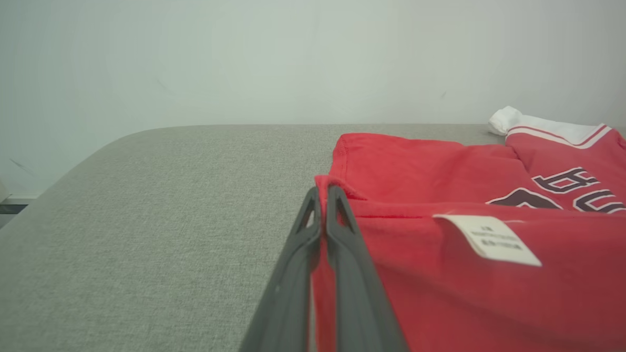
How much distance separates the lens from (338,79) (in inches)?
20.91

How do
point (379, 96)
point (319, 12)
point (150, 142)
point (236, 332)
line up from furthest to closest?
point (379, 96)
point (319, 12)
point (150, 142)
point (236, 332)

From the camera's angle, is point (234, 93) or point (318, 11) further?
point (234, 93)

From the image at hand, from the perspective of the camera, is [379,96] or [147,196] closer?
[147,196]

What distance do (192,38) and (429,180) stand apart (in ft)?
1.642

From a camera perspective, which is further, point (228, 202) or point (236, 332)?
point (228, 202)

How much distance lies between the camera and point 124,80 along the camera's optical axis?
52.9cm

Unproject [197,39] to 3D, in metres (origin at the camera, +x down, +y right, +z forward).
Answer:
(-0.261, -0.219, 0.493)

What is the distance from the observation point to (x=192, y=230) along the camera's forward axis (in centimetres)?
20.9

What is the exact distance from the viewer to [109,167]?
0.312 m

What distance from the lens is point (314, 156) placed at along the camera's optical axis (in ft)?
0.976

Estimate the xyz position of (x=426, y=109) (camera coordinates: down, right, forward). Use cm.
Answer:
(-14.8, 25.1, 55.8)

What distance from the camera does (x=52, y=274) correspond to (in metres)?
0.182

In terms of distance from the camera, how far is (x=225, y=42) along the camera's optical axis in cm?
49.7

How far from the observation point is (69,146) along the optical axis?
1.979ft

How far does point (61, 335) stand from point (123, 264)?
0.176 ft

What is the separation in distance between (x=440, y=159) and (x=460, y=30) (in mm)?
359

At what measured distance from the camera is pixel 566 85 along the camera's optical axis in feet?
1.692

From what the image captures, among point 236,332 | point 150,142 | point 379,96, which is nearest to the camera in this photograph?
point 236,332

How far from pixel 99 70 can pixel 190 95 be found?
18.5cm

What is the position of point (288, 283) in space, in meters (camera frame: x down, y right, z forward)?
(0.028, -0.006, 0.065)

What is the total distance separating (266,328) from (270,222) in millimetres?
160

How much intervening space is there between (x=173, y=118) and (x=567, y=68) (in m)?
0.855
